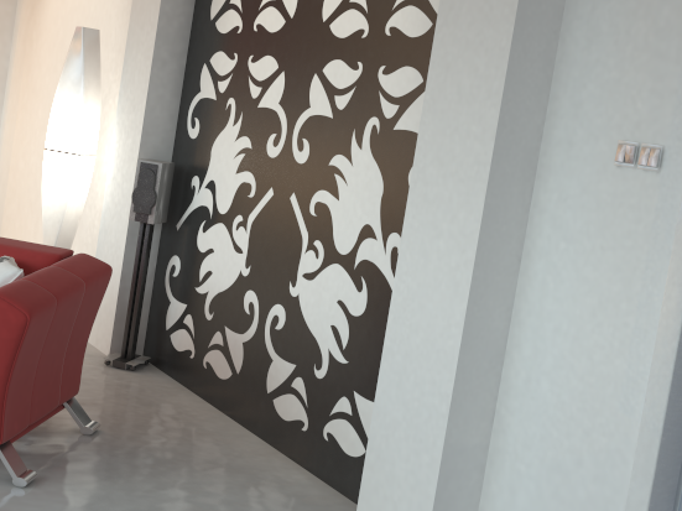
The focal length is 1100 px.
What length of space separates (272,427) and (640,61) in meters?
2.41

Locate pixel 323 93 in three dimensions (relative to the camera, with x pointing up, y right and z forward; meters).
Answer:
(0.71, -0.08, 4.75)

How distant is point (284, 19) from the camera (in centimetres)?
507

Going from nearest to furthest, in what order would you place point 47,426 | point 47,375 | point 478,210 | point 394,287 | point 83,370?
point 478,210, point 394,287, point 47,375, point 47,426, point 83,370

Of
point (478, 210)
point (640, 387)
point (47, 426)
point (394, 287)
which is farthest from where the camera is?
point (47, 426)

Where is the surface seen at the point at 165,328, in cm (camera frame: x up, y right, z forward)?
(-39, -95, 589)

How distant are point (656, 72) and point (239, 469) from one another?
2.32 metres

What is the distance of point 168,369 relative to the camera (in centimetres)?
582

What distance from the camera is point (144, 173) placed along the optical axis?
5.66 meters

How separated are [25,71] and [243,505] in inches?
203

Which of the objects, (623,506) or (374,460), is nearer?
(623,506)

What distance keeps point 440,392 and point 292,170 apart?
1587 mm

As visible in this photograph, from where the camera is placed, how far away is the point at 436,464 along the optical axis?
3678mm

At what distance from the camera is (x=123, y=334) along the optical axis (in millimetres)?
6018

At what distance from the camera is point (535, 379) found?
142 inches

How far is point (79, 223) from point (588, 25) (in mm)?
4368

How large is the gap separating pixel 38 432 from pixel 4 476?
0.56 m

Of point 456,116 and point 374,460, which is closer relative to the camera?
point 456,116

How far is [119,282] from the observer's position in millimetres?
5950

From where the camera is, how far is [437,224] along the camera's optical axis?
12.3 feet

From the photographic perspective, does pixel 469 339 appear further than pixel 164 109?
No

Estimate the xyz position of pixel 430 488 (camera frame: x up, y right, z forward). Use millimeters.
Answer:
(-764, 291, 3698)

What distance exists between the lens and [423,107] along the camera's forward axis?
12.6ft
